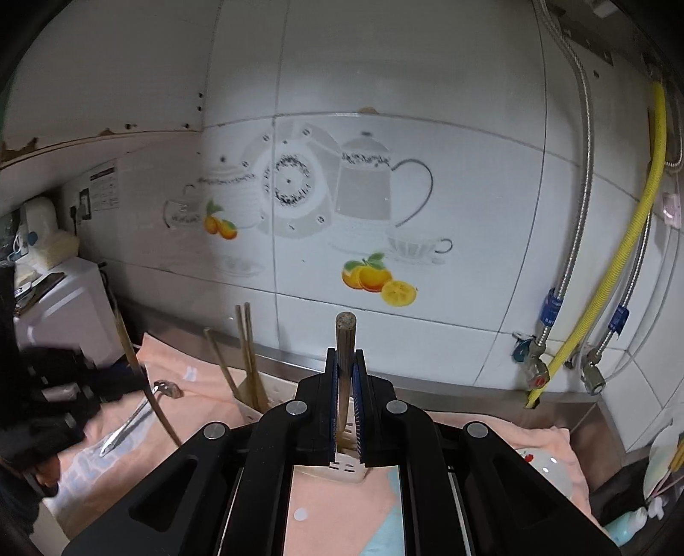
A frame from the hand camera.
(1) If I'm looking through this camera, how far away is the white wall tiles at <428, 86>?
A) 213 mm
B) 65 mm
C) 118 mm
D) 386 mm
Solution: A
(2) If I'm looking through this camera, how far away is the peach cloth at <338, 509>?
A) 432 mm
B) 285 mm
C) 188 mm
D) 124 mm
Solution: B
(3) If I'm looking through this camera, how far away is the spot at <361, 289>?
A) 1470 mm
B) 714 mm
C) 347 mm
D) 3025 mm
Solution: C
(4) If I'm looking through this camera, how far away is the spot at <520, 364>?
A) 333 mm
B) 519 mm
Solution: A
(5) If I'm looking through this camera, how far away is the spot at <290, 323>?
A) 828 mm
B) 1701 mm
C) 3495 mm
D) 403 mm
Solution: D
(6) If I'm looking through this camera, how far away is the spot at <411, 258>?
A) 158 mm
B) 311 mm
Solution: B
